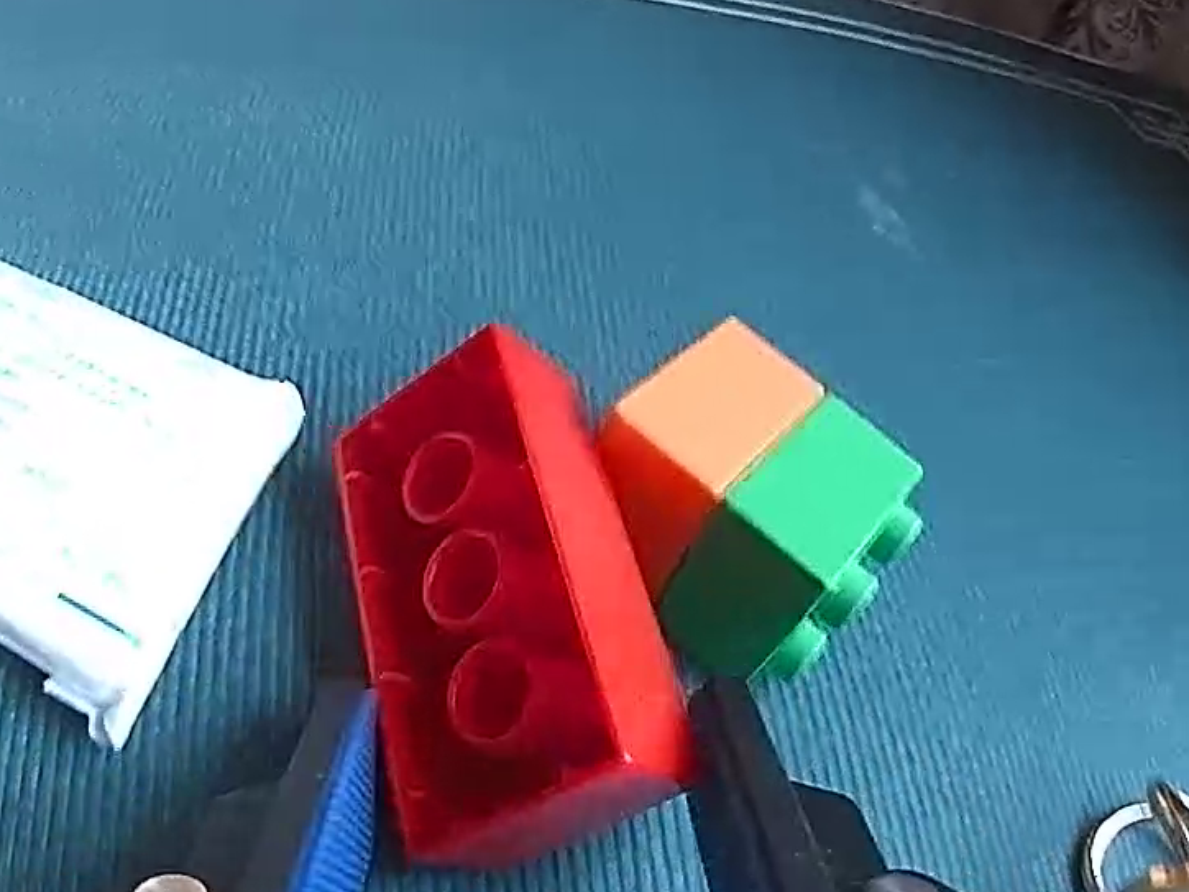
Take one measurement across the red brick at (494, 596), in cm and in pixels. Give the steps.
Real span ≈ 3.7 cm
Opposite edges: (357, 618), (641, 574)
Span in pixels = sqrt((641 - 357)^2 + (618 - 574)^2) = 287 px
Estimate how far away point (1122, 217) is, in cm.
28.4
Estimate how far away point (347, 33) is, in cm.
24.7
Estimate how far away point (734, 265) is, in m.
0.214
